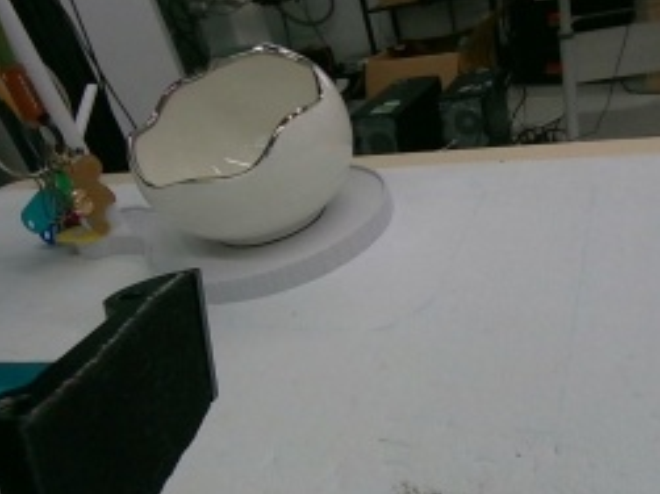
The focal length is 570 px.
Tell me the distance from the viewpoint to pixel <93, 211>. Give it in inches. Pixel <93, 211> sits about 17.4 inches away.
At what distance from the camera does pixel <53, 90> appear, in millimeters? Pixel <53, 90> sits about 419 millimeters away.
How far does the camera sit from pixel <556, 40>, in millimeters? Somewhere near 2519 millimeters.
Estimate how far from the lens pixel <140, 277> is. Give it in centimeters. Roughly 40.9 centimeters.
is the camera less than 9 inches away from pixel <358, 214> no
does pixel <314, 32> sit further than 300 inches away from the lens no
